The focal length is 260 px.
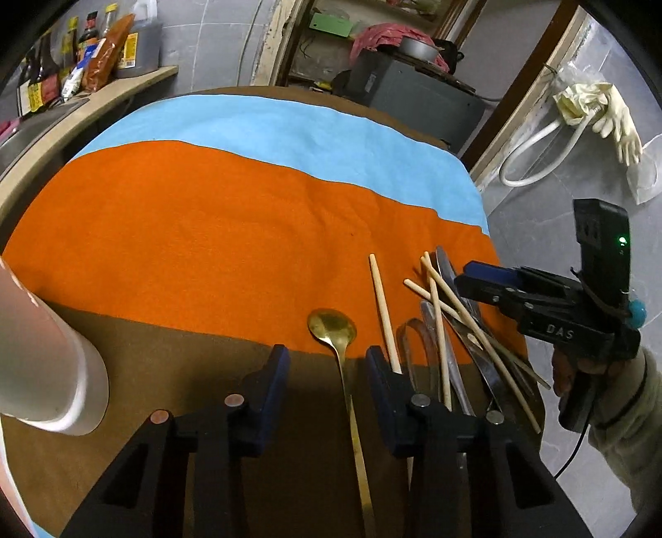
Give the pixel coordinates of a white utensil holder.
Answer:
[41,364]

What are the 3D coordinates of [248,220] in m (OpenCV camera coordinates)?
(-0.052, -0.044, 0.158)

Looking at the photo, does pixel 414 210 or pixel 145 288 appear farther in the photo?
pixel 414 210

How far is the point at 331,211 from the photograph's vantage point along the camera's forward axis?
0.620 feet

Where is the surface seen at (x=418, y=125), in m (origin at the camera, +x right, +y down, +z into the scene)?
(0.378, -0.675, 0.849)

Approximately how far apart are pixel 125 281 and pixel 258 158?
14.5 centimetres

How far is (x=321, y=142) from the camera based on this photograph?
9.27 inches

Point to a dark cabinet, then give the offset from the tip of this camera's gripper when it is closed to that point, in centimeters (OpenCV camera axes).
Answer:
[414,91], offset (33.3, -78.4, 58.4)

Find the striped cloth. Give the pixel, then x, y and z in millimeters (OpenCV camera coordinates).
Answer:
(207, 232), at (-74, -35, 144)

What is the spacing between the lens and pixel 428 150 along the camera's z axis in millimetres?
302

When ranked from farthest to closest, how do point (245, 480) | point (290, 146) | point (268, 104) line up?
1. point (268, 104)
2. point (290, 146)
3. point (245, 480)

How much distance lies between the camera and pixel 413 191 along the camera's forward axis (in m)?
0.246

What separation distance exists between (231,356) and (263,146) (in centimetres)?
18.5

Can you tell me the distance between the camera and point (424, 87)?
69.3 cm

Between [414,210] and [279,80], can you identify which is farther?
[279,80]

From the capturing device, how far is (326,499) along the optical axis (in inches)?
3.58

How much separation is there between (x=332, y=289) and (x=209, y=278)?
0.241 ft

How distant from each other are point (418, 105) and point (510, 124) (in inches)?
15.80

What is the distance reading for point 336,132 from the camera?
251 mm

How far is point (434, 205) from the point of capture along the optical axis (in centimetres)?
24.8

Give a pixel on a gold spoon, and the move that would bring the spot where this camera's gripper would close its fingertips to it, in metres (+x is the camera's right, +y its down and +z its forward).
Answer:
(331, 327), offset (0.003, -0.013, 0.011)
